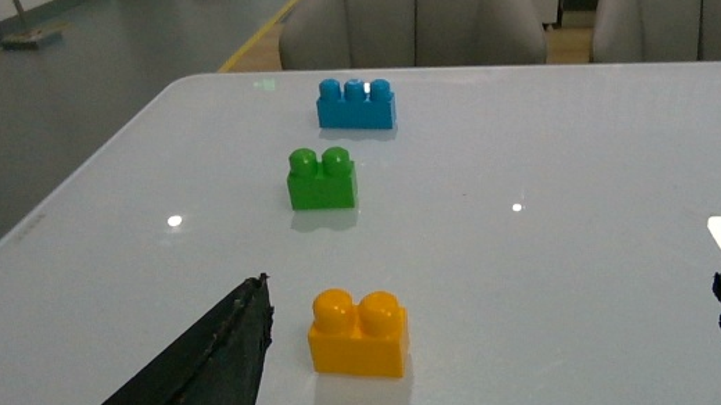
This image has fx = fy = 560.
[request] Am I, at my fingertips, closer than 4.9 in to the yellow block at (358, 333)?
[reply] No
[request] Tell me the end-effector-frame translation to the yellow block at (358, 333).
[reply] Left: 2.2 in; down: 8.6 in; forward: 7.2 in
